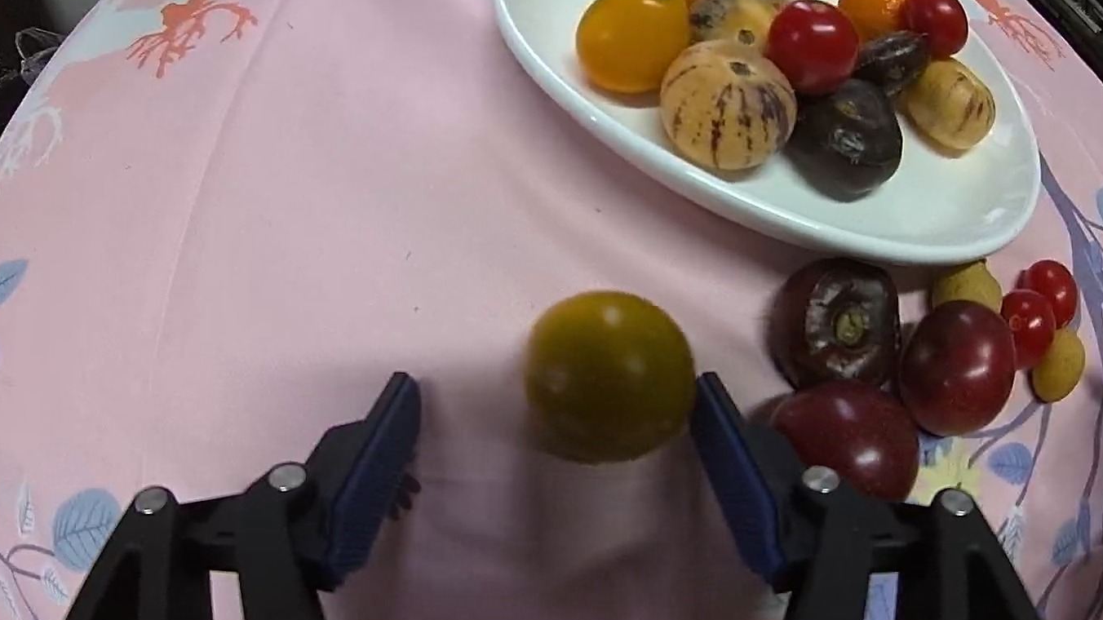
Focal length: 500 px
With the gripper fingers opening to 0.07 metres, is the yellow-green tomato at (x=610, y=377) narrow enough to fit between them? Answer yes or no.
Yes.
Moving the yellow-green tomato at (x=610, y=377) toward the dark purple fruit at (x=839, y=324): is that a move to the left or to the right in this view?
Right.
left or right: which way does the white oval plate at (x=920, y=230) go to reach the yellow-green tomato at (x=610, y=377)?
Left.
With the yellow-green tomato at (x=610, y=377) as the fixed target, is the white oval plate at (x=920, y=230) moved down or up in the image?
Down.
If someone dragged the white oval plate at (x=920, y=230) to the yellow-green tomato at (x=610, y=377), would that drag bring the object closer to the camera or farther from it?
Closer.
